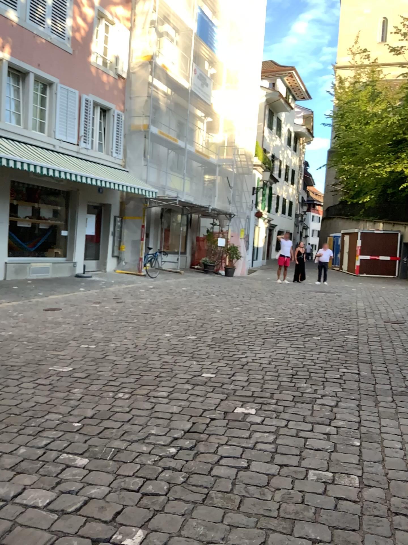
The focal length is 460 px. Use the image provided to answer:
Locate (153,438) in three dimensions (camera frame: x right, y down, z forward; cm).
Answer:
(-31, 104, 277)

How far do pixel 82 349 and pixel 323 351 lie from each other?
2560 mm

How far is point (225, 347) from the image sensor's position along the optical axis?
4992 mm

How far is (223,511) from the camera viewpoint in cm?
207

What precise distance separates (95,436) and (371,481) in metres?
1.59

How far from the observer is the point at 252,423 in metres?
3.01

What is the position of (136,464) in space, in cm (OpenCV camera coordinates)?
(-36, 107, 246)

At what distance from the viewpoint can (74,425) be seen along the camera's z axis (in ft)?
9.67

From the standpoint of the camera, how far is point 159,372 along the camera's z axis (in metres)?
4.08

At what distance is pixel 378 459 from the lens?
2531 millimetres

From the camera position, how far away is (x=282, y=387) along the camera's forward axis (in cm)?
372

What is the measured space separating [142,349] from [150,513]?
288 cm

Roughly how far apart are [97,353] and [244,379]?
1649 millimetres

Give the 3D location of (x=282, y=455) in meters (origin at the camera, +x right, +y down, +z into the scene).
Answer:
(0.45, 1.06, 2.57)

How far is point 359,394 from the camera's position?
3.59 meters

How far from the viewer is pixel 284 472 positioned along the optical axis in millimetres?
2385

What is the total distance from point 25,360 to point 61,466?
2.26m
